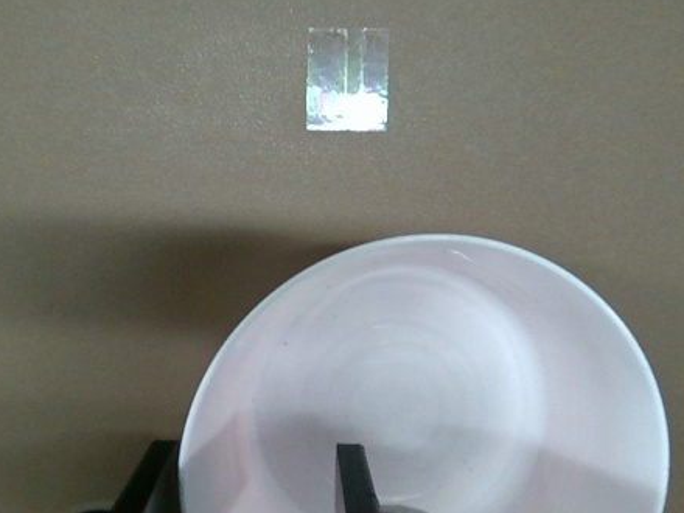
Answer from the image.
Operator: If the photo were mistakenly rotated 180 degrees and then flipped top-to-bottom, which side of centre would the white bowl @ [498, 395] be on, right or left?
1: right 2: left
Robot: 2
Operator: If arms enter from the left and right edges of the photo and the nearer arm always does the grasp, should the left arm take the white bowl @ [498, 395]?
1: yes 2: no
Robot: 2
